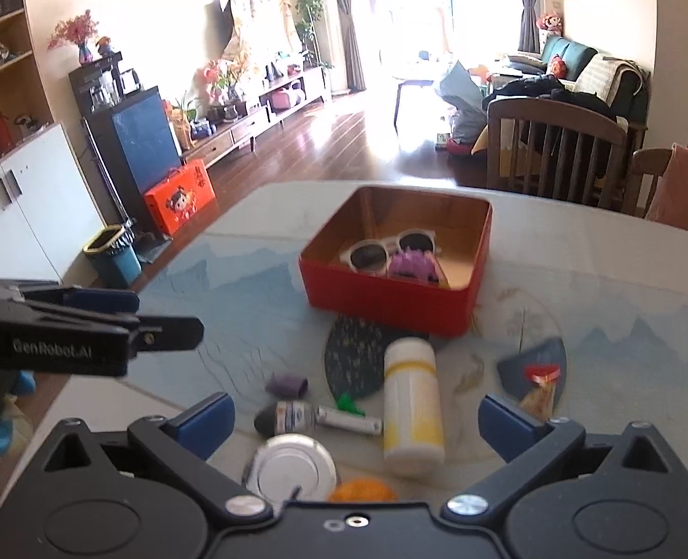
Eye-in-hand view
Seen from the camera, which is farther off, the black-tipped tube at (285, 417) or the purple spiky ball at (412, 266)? The farther one is the purple spiky ball.
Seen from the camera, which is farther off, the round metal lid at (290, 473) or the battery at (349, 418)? The farther one is the battery.
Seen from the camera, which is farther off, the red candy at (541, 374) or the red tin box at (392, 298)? The farther one is the red tin box.
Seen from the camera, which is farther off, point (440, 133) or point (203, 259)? The farther one is point (440, 133).
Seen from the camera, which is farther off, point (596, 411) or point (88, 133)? The farther one is point (88, 133).
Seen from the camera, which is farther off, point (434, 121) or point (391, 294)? The farther one is point (434, 121).
